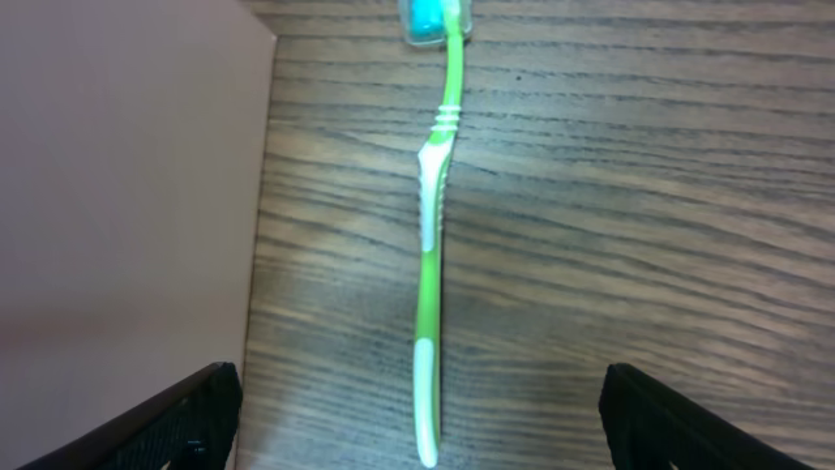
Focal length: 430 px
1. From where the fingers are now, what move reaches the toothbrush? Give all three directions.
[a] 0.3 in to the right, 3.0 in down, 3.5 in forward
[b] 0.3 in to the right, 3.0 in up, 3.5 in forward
b
